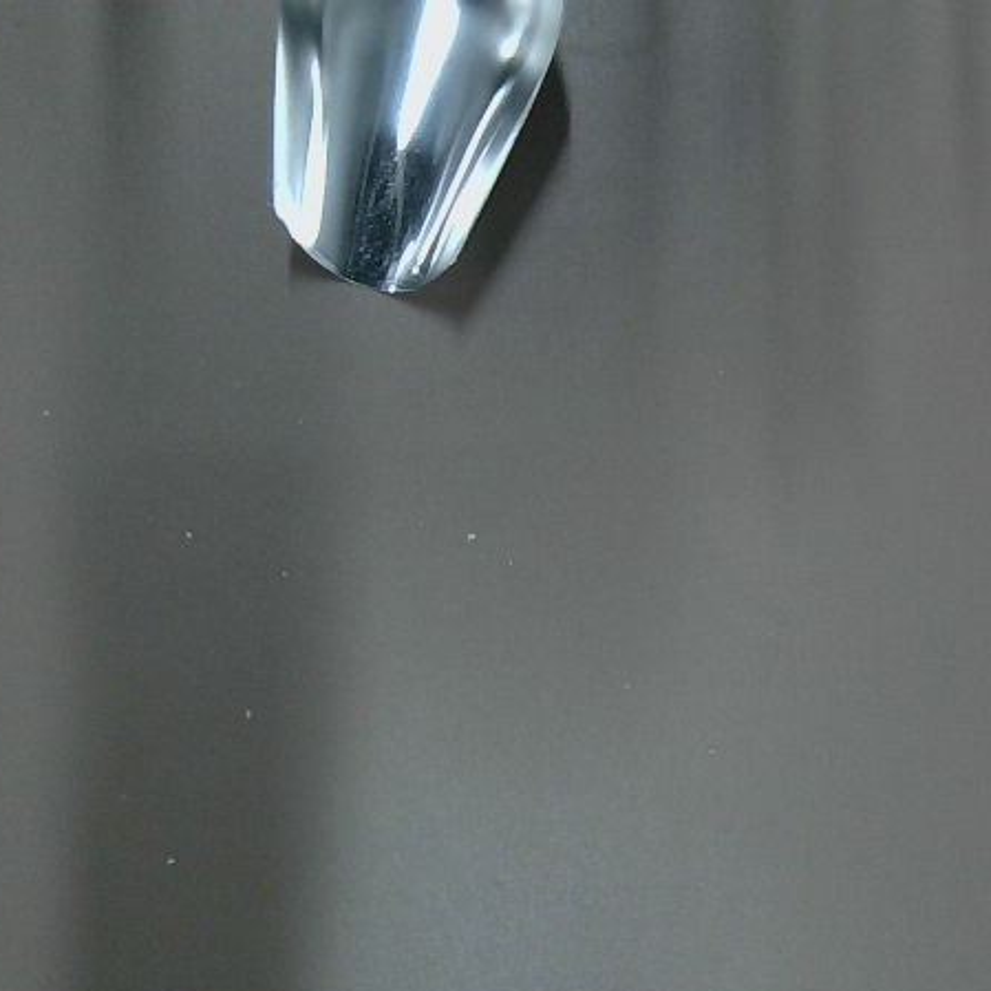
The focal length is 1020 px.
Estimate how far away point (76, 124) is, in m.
0.376
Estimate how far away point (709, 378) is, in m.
0.387
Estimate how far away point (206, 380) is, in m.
0.376
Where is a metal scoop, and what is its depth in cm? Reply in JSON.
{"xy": [405, 98], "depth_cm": 35.7}
